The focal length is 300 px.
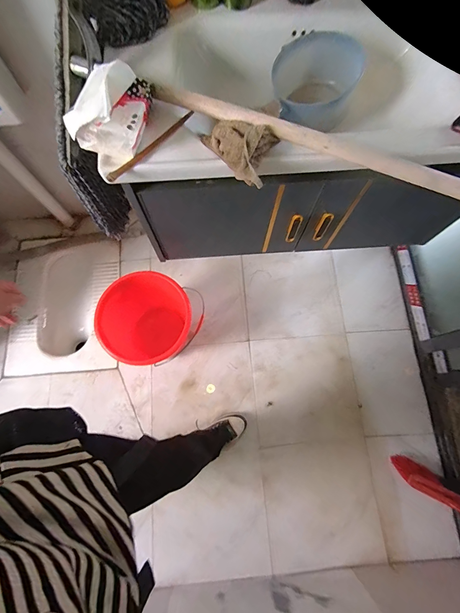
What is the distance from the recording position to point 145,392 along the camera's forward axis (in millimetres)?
1180

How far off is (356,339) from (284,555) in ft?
2.725

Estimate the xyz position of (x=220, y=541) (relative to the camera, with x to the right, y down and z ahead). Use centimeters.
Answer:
(-3.5, 81.4, 103.1)

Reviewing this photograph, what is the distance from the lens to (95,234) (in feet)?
4.480

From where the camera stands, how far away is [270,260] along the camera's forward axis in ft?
4.317

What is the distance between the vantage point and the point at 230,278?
1.307 meters

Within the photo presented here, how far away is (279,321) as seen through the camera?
50.01 inches

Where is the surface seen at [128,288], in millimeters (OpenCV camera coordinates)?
(-358, -63, 1053)

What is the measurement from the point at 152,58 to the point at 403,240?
2.451ft

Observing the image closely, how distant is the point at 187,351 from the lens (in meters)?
1.223

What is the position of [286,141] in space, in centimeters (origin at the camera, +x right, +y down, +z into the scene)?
(9.3, -27.2, 49.5)

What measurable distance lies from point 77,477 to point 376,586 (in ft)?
4.272

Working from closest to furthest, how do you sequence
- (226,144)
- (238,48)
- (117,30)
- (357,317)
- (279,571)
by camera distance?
(226,144)
(117,30)
(238,48)
(279,571)
(357,317)

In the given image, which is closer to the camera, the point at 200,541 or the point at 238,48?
the point at 238,48

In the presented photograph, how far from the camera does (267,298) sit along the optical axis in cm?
128.8

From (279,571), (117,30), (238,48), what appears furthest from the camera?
(279,571)

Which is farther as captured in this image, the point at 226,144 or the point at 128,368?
the point at 128,368

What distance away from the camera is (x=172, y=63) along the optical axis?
23.03 inches

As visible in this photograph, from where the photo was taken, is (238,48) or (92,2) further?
(238,48)

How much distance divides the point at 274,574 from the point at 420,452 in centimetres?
67.0

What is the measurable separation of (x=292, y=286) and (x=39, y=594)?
1.206 meters

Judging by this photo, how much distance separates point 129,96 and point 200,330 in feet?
2.890

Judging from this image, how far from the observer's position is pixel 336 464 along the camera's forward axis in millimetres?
1121
